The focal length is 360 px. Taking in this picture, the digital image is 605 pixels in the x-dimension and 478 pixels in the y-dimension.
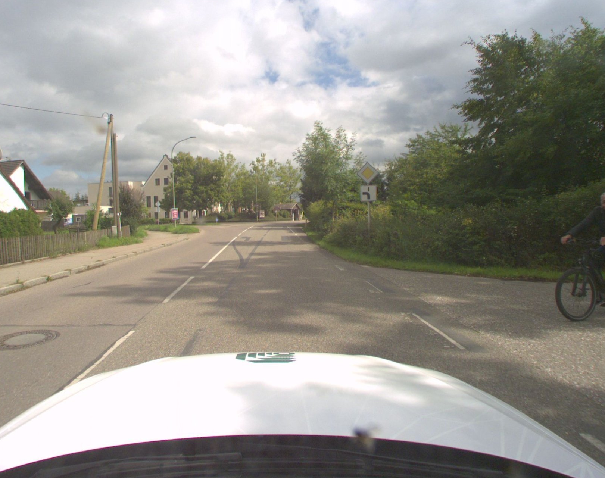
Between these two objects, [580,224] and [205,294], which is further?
[205,294]

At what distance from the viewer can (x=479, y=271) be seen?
9.76 meters

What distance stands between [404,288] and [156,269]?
22.6 feet

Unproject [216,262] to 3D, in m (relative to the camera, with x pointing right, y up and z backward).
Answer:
(-2.91, -0.78, -11.87)

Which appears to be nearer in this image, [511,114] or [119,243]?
[511,114]

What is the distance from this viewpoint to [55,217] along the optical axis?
29709mm

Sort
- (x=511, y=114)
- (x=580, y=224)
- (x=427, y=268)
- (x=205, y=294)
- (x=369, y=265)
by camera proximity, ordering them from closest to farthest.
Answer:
(x=580, y=224) < (x=205, y=294) < (x=427, y=268) < (x=369, y=265) < (x=511, y=114)

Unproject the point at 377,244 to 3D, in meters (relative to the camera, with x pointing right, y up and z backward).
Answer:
(2.46, -0.15, -12.74)

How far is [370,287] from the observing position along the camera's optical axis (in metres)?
7.80

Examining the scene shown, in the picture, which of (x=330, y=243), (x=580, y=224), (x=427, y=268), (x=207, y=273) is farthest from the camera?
(x=330, y=243)

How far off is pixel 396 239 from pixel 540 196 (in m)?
4.68

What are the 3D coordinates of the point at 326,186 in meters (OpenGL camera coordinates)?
(1.15, 2.69, -18.59)

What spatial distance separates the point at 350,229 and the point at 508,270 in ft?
24.2

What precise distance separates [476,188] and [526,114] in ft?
9.93

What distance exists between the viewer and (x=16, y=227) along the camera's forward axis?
478 inches

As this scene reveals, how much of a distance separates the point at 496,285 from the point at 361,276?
2822 millimetres

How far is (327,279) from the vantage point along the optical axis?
29.0 feet

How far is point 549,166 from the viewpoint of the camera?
49.4 ft

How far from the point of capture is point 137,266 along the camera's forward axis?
36.1 ft

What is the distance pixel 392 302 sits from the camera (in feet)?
21.4

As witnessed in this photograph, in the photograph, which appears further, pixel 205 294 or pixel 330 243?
pixel 330 243

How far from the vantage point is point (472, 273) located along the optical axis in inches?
386

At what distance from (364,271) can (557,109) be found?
7994 millimetres
